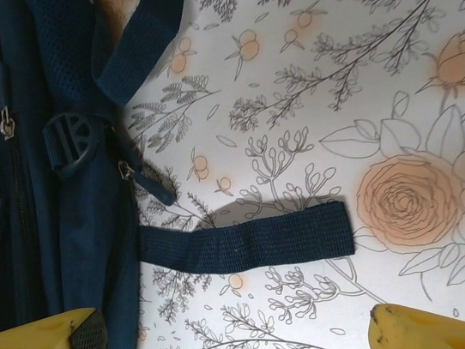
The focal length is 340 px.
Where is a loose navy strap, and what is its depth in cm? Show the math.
Location: (247, 239)
Edge pixels: (243, 222), (250, 269)
Apparent size = √((250 − 243)² + (269 − 222)²) = 48 px
Real size ≈ 2.6 cm
Distance from the camera = focal length × real size / apparent size = 340 × 2.6 / 48 = 18.4 cm
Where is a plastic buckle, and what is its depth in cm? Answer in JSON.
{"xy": [72, 141], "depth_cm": 18.1}
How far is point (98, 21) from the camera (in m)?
0.205
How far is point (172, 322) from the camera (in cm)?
21.7
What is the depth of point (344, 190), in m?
0.150
